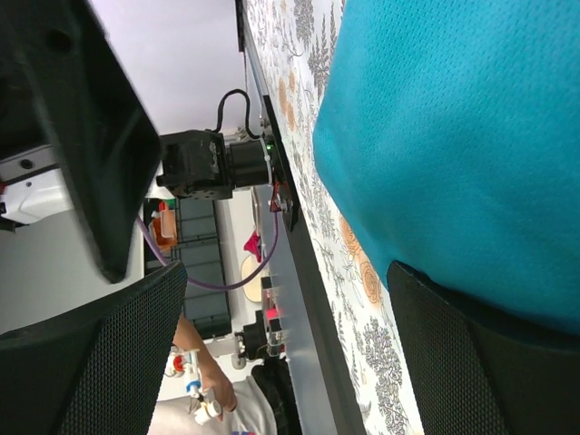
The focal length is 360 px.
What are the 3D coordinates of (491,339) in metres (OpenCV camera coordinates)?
(0.042, 0.025, 0.074)

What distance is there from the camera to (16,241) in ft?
9.373

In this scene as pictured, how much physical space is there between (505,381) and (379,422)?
211 millimetres

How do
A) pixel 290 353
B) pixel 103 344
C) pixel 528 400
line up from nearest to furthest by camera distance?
pixel 528 400 → pixel 103 344 → pixel 290 353

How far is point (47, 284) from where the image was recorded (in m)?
2.715

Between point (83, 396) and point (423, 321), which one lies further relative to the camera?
point (423, 321)

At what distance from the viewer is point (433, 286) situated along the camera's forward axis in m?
0.111

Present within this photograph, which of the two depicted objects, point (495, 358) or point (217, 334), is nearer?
point (495, 358)

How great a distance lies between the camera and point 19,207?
41.6 centimetres

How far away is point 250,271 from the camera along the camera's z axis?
2411mm

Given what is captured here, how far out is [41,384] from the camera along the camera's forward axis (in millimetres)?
63

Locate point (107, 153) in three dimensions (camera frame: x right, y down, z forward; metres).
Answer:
(-0.071, -0.025, 0.138)

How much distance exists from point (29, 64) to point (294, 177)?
29.8 cm

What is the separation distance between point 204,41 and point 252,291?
1.834m

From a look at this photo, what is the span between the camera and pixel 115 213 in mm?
131

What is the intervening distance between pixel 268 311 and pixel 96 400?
2.922ft

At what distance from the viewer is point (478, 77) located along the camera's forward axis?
7.1cm

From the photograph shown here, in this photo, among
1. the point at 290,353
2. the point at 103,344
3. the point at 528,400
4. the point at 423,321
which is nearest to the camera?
the point at 528,400

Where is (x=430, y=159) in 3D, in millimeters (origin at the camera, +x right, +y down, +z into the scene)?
(36, -15, 90)

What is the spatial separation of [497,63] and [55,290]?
3.263m

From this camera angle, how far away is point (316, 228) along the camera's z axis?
13.30 inches

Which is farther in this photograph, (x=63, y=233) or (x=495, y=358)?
(x=63, y=233)

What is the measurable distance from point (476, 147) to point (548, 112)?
0.016 m
